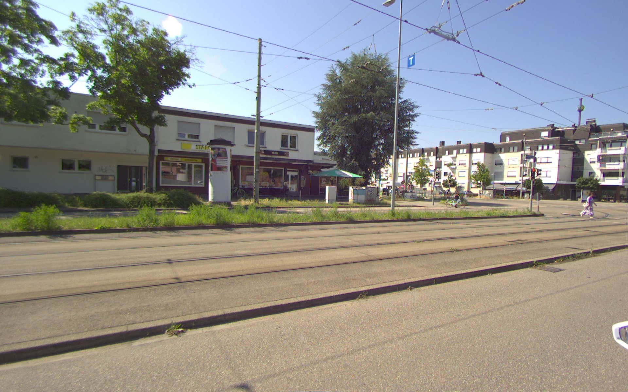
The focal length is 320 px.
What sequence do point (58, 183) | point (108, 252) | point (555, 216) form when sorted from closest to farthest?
1. point (108, 252)
2. point (555, 216)
3. point (58, 183)

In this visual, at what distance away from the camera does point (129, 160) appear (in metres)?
26.0

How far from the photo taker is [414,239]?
30.5ft

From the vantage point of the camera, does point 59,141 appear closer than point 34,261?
No

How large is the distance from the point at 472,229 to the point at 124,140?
23818mm

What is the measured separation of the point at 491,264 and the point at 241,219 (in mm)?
7588

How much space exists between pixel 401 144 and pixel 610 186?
50488mm

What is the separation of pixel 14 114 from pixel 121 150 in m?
6.70

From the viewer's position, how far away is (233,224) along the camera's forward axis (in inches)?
420

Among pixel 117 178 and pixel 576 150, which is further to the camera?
pixel 576 150

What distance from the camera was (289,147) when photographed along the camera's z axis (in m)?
30.7

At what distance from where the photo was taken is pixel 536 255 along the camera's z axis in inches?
304

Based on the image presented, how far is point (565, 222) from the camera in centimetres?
1543

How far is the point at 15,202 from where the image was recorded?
15281mm

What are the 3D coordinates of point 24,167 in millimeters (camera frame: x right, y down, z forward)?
(-20557, -2122, 22671)

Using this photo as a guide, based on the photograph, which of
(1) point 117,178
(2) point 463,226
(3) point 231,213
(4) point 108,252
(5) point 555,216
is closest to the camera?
(4) point 108,252

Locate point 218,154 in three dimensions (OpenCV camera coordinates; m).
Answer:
(-6.24, -2.69, 20.56)

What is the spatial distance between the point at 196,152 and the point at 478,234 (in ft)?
73.9

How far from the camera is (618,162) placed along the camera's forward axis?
6136 cm

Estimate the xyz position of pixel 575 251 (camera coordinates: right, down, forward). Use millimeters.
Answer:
(6740, 1337, 8388)

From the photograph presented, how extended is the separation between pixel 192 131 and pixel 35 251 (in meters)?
21.3

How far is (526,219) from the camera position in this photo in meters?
16.4

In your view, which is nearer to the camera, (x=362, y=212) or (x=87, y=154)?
(x=362, y=212)
